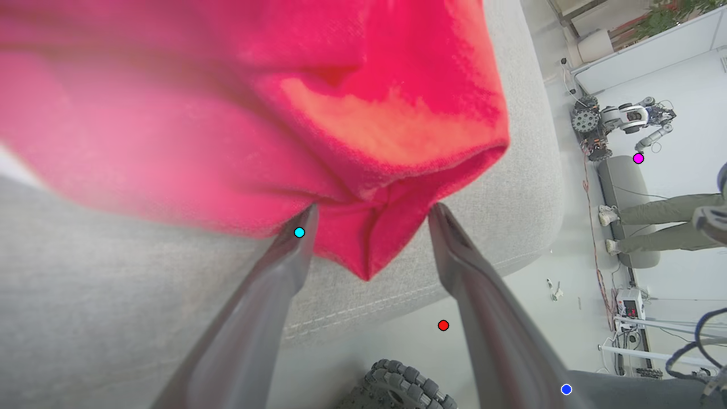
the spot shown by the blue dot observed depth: 4.9 cm
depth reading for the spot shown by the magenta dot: 245.1 cm
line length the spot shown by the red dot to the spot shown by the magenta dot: 301.5 cm
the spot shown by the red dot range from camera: 67.4 cm
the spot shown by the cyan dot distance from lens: 8.7 cm
